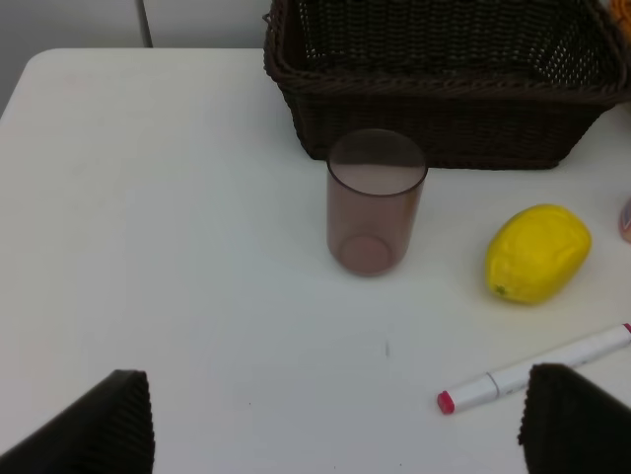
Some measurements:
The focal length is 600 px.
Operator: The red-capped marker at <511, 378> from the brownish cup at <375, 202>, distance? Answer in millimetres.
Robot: That's roughly 145 mm.
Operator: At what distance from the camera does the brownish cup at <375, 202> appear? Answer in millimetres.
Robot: The camera is 382 mm from the brownish cup at <375, 202>.
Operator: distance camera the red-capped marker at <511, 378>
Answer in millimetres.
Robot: Roughly 393 mm.
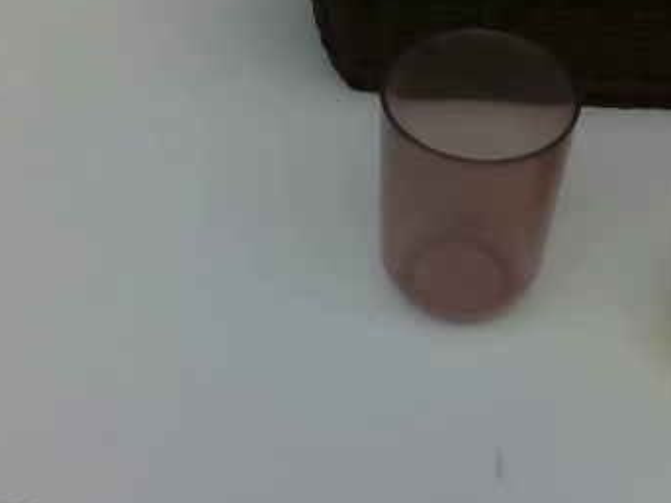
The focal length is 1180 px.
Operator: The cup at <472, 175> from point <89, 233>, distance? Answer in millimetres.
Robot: That's roughly 179 mm.
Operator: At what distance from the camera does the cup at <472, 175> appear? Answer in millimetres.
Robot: The camera is 381 mm from the cup at <472, 175>.
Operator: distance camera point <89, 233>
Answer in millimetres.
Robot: Roughly 486 mm.
